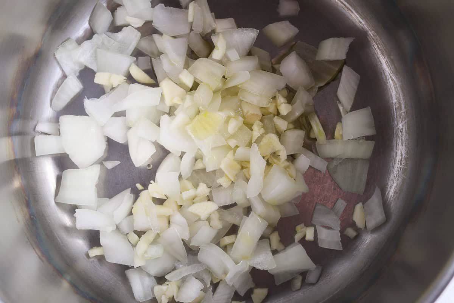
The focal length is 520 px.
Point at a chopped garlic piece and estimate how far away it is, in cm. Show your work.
Pixel: (203, 209)
Edge pixels: (188, 210), (218, 207)
Apparent size = sqrt((218 - 188)^2 + (210 - 207)^2) = 30 px
Actual size ≈ 1.2 cm
Distance = focal length * actual size / apparent size = 520 * 1.2 / 30 = 20.8 cm
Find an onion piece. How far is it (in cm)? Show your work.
Pixel: (345, 149)
Edge pixels: (317, 149), (373, 149)
Apparent size = 373 - 317 = 56 px
Actual size ≈ 2.3 cm
Distance = focal length * actual size / apparent size = 520 * 2.3 / 56 = 21.4 cm
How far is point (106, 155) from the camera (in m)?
0.222
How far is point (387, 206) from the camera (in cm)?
22.6
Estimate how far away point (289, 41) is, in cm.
22.4
